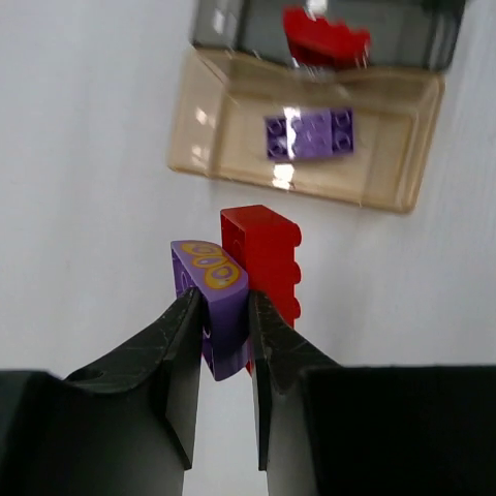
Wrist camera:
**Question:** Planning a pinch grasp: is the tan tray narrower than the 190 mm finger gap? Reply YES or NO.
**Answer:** YES

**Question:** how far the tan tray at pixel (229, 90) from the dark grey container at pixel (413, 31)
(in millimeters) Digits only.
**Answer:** 138

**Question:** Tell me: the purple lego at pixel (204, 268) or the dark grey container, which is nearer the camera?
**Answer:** purple lego

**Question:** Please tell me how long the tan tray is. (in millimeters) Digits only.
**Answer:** 157

